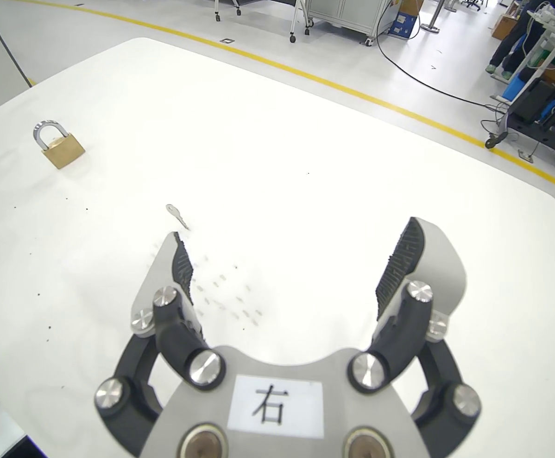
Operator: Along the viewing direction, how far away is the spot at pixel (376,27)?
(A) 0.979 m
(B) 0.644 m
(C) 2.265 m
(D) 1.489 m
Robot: C
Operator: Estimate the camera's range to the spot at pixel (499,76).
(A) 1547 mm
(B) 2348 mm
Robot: B
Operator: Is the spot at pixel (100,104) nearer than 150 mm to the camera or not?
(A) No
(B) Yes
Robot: A
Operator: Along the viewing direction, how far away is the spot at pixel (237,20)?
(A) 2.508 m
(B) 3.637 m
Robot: A
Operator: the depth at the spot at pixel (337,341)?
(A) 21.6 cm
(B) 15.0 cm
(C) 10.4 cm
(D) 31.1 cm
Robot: A
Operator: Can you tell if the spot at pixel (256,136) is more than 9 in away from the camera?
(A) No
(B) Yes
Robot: B
